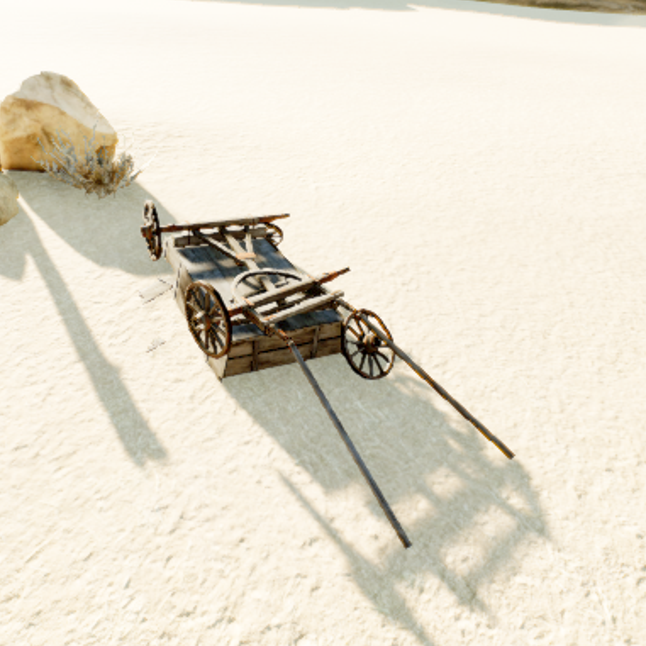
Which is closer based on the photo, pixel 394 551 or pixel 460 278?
pixel 394 551

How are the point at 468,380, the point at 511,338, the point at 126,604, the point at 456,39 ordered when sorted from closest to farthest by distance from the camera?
the point at 126,604, the point at 468,380, the point at 511,338, the point at 456,39

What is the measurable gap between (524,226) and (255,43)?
2415 centimetres

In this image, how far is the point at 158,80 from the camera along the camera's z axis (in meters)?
17.3

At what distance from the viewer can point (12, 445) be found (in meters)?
4.17

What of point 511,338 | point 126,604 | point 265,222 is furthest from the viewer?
point 265,222

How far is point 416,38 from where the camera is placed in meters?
35.9

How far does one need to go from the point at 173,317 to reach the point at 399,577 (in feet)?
11.3

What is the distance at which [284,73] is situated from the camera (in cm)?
2026

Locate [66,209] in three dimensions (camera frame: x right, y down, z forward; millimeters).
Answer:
(-4056, -1800, 7963)

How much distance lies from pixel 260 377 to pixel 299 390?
0.40 metres

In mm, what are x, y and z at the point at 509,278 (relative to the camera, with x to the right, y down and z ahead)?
(2423, -630, 7674)

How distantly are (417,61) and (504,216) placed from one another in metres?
19.4

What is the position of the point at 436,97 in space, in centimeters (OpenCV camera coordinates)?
(371, -762, 1835)

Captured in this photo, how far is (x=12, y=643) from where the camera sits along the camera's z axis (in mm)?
3065

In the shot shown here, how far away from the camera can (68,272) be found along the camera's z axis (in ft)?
21.1

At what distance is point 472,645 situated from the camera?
11.7ft

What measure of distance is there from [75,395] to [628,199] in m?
10.5

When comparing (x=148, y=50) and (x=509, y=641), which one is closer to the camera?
(x=509, y=641)

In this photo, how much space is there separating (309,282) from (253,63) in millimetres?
19863

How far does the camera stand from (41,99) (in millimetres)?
8423

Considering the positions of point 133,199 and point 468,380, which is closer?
point 468,380

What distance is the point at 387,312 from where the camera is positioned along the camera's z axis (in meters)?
6.57
